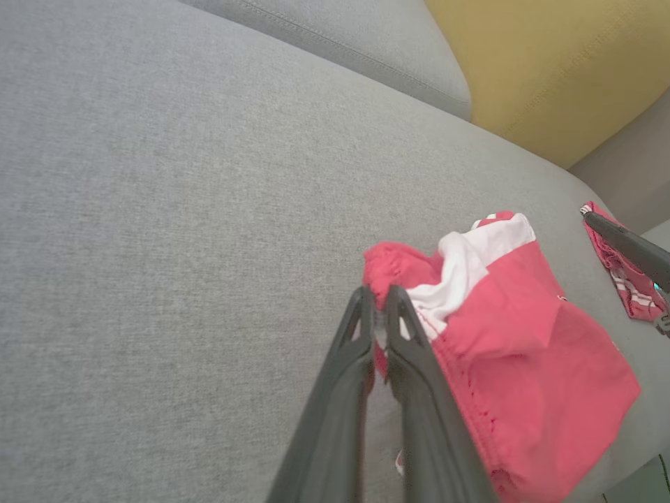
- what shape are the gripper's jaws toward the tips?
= long and tapered
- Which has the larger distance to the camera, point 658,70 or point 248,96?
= point 658,70
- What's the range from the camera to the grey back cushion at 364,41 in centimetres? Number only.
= 56.1
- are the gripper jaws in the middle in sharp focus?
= no, they look a bit blurry.
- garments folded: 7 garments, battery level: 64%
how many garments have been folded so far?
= 7 garments have been folded so far.
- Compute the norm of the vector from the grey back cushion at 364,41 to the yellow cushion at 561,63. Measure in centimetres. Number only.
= 37.2
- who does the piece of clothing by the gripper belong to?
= can't tell from the photo
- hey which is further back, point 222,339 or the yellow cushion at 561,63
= yellow cushion at 561,63
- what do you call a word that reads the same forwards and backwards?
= it's called a palindrome.
